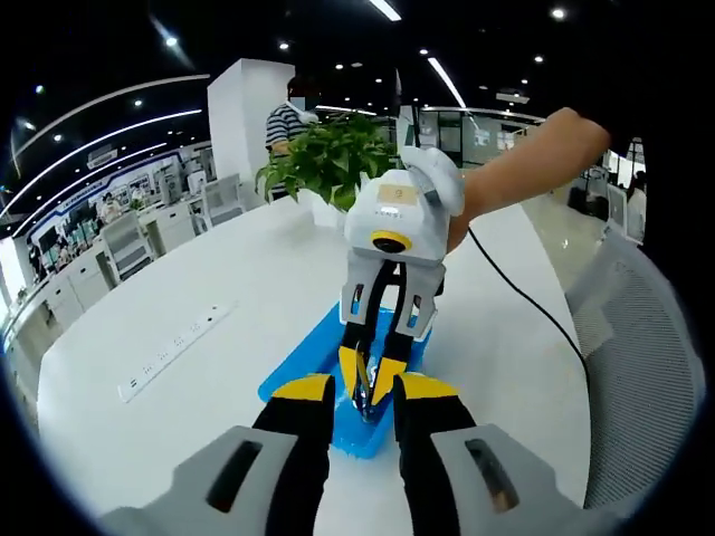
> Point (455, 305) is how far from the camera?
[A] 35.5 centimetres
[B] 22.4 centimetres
A
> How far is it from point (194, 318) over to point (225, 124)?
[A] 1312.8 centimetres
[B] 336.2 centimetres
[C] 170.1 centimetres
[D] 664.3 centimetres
B
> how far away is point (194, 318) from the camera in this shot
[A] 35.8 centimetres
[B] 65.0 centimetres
A
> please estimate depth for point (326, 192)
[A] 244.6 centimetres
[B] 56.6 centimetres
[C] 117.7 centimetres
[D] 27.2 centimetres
B
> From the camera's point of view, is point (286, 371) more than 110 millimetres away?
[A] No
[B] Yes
B
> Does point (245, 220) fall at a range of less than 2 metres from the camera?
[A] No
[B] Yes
B
